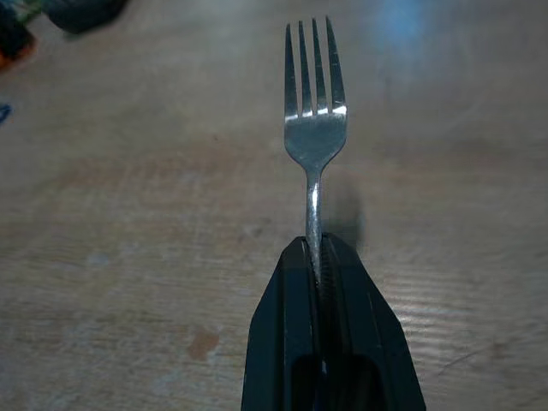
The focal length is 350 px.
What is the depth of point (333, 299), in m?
0.08
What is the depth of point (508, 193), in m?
0.16
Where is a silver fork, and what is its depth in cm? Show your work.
Pixel: (314, 130)
Endpoints: (287, 150), (339, 150)
Size in pixels = 339 - 287 = 52 px
Actual size ~ 1.8 cm
Distance from the camera = focal length * actual size / size in pixels = 350 * 1.8 / 52 = 12.1 cm
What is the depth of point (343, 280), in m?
0.08
